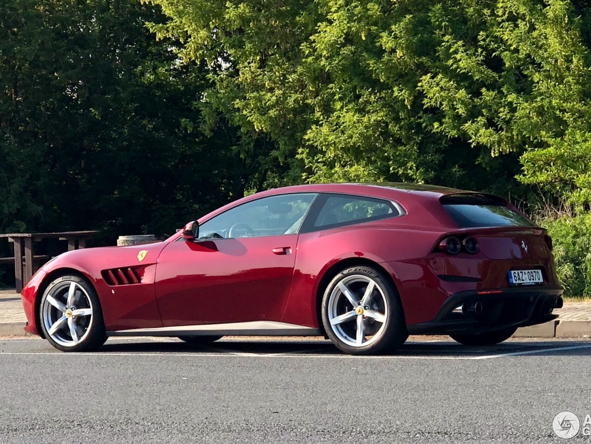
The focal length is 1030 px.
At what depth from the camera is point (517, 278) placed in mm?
8219

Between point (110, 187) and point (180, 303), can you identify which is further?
point (110, 187)

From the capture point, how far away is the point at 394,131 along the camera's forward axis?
2206cm

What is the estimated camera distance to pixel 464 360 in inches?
314

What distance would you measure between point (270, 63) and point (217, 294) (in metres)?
17.0

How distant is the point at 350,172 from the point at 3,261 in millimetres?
7449

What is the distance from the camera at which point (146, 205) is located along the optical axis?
32686mm

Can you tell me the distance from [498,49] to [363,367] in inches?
588

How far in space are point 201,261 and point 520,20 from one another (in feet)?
44.4

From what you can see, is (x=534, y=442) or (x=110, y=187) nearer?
(x=534, y=442)

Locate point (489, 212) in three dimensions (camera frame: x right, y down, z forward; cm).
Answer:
(162, -8, 857)

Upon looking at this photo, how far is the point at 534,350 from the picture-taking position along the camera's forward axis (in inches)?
340

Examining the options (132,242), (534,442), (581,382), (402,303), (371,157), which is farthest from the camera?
(371,157)

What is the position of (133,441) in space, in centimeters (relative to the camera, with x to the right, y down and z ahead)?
(-84, 113, 530)

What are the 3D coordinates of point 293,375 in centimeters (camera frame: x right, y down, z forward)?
(-1, 112, 749)

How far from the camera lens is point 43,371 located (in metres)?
8.16

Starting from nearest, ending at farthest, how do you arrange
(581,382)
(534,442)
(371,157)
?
(534,442), (581,382), (371,157)

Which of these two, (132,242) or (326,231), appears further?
(132,242)

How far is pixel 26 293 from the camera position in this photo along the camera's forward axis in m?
9.85

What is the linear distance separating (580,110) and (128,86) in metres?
14.9

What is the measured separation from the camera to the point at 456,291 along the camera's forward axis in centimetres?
784

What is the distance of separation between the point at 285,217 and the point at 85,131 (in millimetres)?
22602

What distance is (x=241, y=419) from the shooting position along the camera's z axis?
5.80 metres
